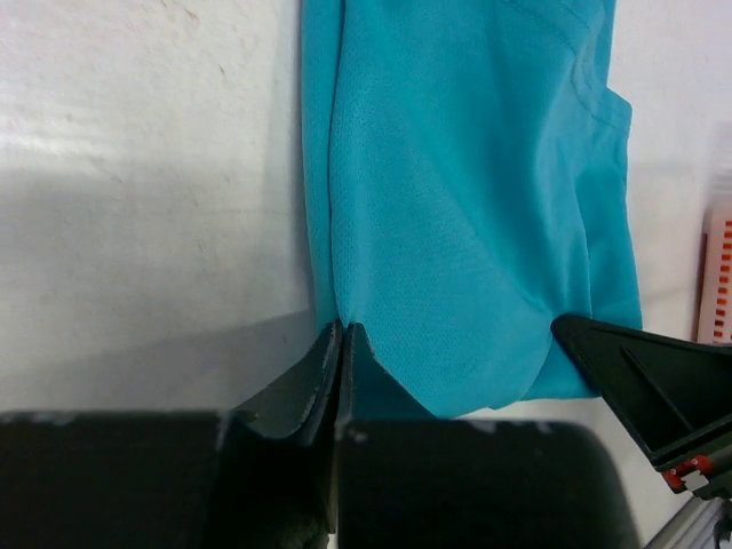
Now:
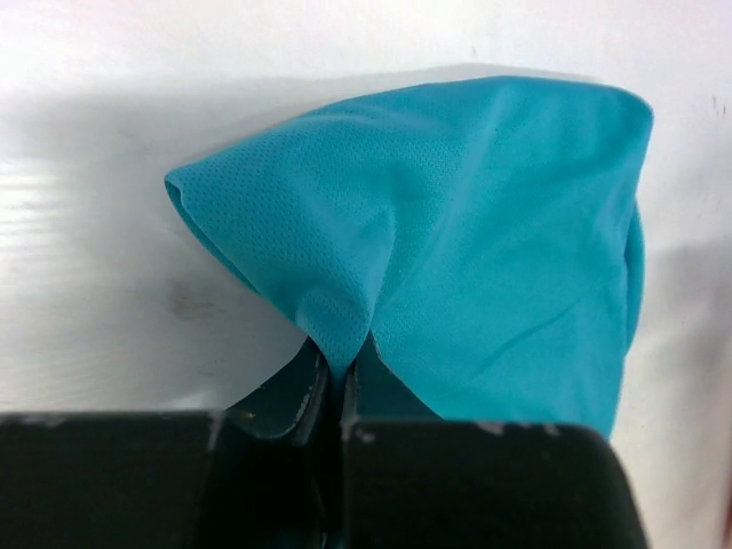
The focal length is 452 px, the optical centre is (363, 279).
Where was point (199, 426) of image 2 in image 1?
on the gripper
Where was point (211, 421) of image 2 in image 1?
on the gripper
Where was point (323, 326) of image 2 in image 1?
moved
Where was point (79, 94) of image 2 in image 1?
out of view
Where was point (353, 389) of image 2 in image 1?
on the gripper
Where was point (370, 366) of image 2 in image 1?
on the gripper
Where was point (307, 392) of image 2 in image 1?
on the gripper
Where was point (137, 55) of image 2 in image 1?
out of view
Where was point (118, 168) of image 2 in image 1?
out of view
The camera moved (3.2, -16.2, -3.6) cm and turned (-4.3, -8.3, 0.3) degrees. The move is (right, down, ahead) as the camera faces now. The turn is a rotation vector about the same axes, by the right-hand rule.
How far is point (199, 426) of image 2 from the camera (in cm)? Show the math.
Same point in image 1: it moves with the camera, so can't triangulate
Estimated depth ≈ 3.3 cm
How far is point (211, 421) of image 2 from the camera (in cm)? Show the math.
Same point in image 1: it moves with the camera, so can't triangulate
Estimated depth ≈ 3.3 cm
